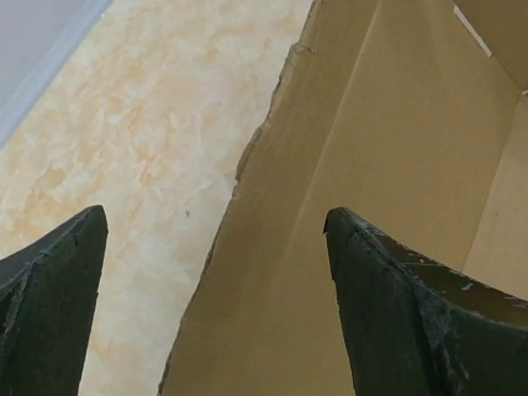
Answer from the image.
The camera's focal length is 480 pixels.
Question: Distance from the jaw tips to the box at [438, 110] along the approach axis? A rough figure will do. Write numbers in words.
Answer: One hundred eight millimetres

Question: Looking at the image, how far left or right of the fingertips is the box at [438, 110]? A rough figure will do. Write numbers in words.
Answer: One hundred seventeen millimetres to the right

